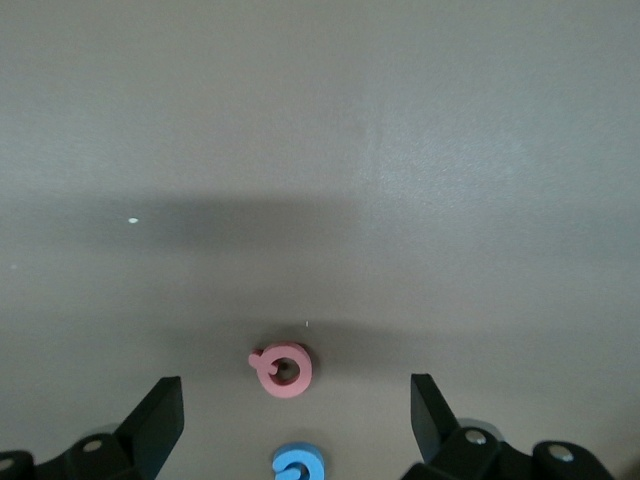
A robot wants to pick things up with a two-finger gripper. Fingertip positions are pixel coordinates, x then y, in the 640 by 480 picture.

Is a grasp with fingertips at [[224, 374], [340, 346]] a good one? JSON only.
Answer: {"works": true}

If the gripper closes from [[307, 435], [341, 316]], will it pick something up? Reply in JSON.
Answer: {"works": false, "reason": "slips"}

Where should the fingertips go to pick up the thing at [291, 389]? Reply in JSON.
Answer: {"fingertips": [[232, 349], [329, 379]]}

